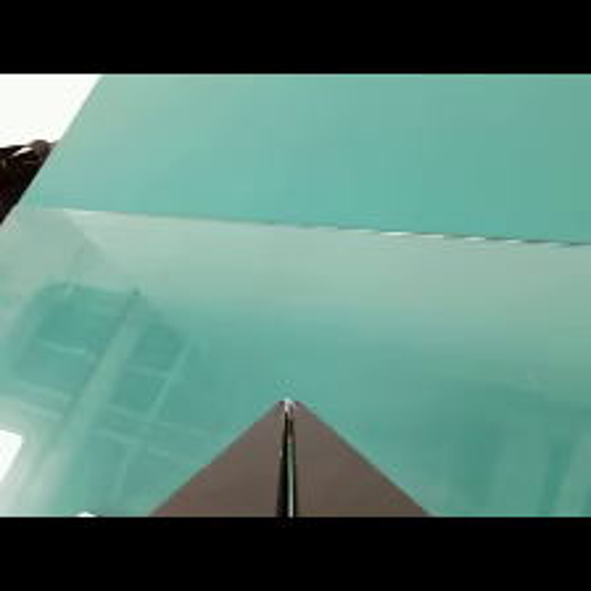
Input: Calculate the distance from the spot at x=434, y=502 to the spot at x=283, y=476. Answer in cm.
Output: 41.7 centimetres
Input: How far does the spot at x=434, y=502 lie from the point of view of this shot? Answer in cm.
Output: 49.8 centimetres
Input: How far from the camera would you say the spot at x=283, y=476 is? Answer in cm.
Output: 12.2 centimetres
